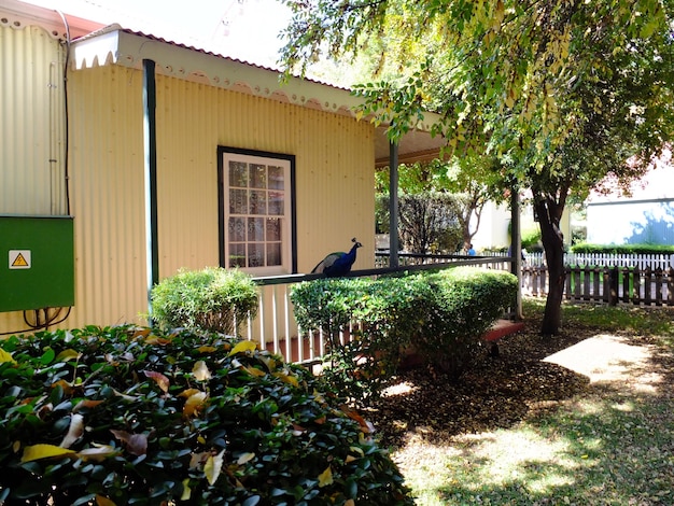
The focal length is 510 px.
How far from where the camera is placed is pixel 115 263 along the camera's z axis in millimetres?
5617

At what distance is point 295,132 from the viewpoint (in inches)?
292

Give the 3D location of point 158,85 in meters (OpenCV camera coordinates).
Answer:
(-2.09, -1.97, 6.00)

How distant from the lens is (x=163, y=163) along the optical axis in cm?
603

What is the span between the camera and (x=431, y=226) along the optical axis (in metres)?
19.5

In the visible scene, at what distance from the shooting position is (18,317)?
16.4ft

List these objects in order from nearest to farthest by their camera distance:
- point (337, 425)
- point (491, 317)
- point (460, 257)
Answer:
1. point (337, 425)
2. point (491, 317)
3. point (460, 257)

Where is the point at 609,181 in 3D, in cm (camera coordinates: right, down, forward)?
(850, -223, 1591)

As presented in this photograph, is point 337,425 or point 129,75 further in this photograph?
point 129,75

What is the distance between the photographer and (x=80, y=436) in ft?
4.04

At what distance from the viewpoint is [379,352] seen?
15.8 feet

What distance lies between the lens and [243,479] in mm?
1281

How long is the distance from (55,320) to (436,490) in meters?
4.01

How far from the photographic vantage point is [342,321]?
4801 mm

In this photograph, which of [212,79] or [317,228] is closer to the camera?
[212,79]

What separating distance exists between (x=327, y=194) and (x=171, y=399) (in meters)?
6.48

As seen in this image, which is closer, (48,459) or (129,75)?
(48,459)

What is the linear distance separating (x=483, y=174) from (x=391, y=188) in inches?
120

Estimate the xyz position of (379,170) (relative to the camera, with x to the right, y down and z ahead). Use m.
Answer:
(0.99, -1.92, 11.88)

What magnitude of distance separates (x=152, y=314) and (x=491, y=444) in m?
3.28

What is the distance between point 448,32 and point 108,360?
3944 millimetres

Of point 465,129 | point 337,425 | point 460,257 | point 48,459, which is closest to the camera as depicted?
point 48,459

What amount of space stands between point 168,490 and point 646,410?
5645mm
